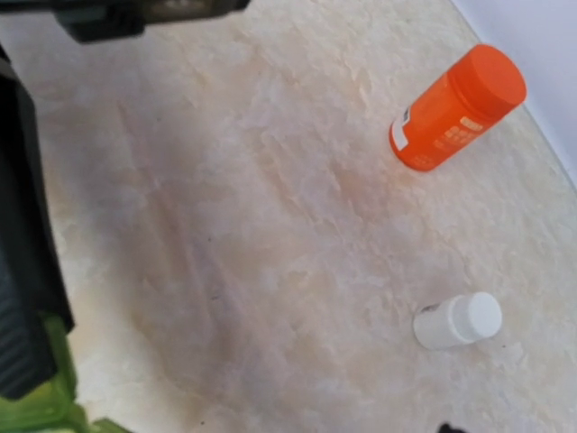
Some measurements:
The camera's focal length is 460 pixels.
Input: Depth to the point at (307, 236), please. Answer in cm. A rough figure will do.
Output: 31 centimeters
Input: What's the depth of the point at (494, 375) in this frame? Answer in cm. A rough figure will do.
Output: 33 centimeters
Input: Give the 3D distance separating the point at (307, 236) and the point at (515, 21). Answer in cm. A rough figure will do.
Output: 39 centimeters
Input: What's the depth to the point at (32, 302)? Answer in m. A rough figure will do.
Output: 0.10 meters
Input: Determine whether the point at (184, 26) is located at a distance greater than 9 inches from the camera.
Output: yep
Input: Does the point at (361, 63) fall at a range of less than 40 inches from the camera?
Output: yep
